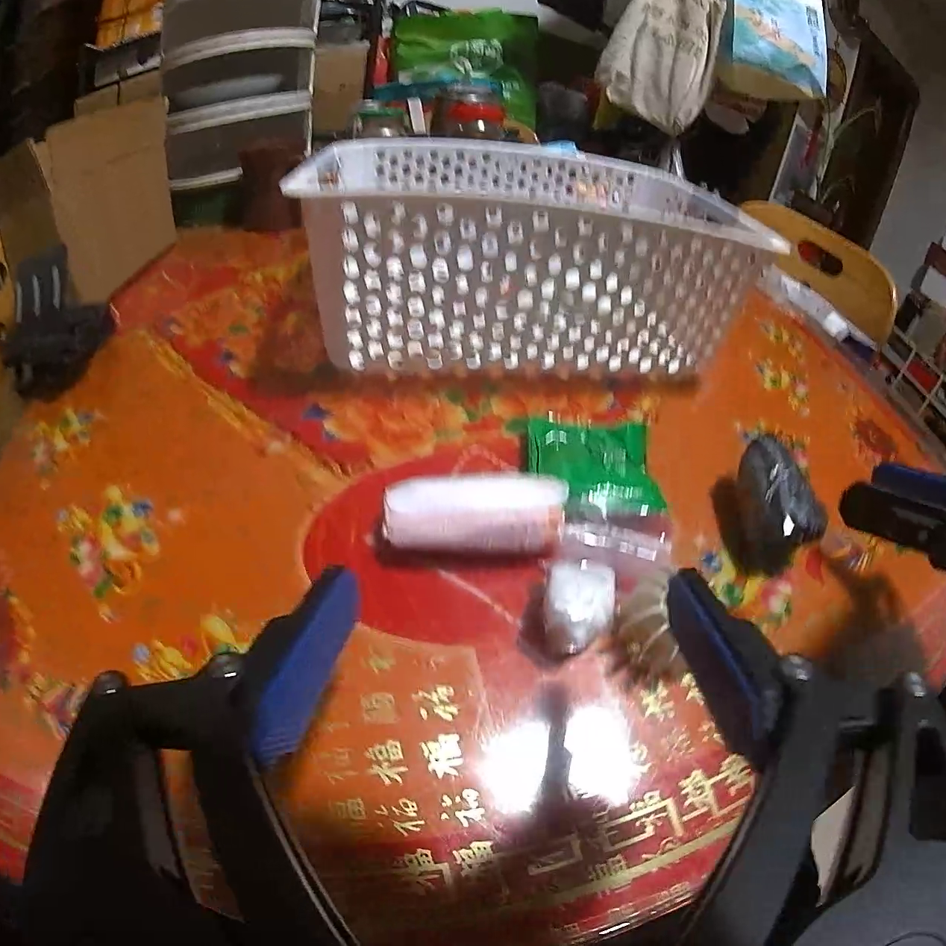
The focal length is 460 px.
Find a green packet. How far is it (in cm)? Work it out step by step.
Position in the image: (587, 462)
Endpoints: (525, 464), (647, 471)
Apparent size = √((647 - 525)² + (471 - 464)²) = 122 px
Real size ≈ 6.6 cm
Depth = focal length × real size / apparent size = 460 × 6.6 / 122 = 24.9 cm
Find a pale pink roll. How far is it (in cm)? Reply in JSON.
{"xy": [471, 525], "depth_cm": 18.3}
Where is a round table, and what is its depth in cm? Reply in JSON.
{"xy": [151, 439], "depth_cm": 21.3}
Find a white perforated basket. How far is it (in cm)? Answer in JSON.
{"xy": [516, 275], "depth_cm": 22.5}
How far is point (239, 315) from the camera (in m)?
0.316
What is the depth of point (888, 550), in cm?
23.3
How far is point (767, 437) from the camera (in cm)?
22.4
